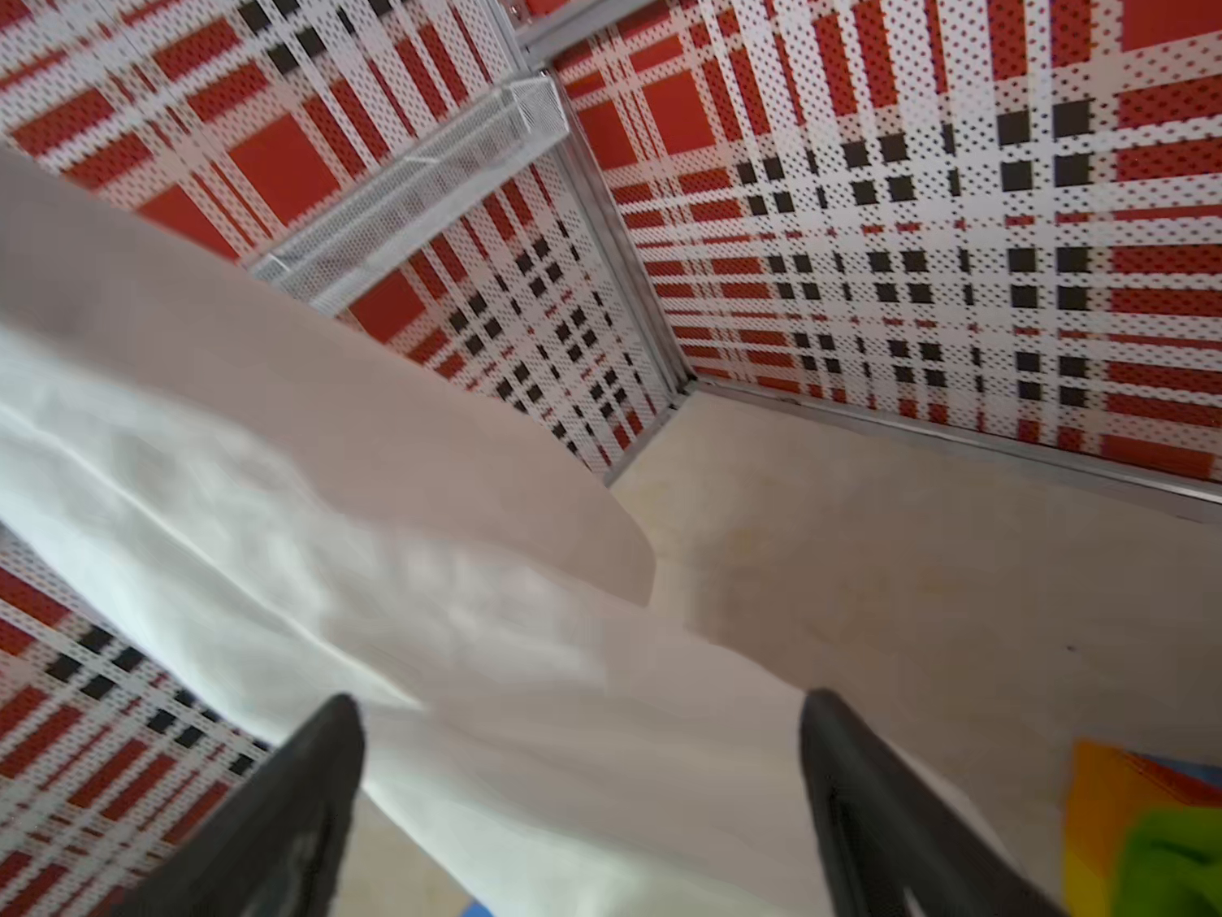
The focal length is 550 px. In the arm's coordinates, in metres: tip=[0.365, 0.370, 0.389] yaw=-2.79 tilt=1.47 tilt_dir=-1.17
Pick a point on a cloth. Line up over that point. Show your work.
Cloth: at (1204, 861)
Spot straight below the gripper: below the picture
Offset right in the picture ~ 0.169 m
Offset up in the picture ~ 0.048 m
Picture right, in the arm's axes = (cos(yaw), sin(yaw)) = (cos(-2.79), sin(-2.79)) = (-0.939, -0.344)
Picture up, in the arm's axes = (-sin(yaw), cos(yaw)) = (0.344, -0.939)
Move = offset right * picture right + offset up * picture up = 0.169 * (-0.939, -0.344) + 0.048 * (0.344, -0.939) = (-0.142, -0.103) m
Goal = tip + move = (0.365, 0.370) + (-0.142, -0.103) = (0.223, 0.267) m
Length of the move = sqrt((-0.142)**2 + (-0.103)**2) = 0.175 m
Lined up before moving (within 0.02 m)? 0.175 >= 0.02, so no
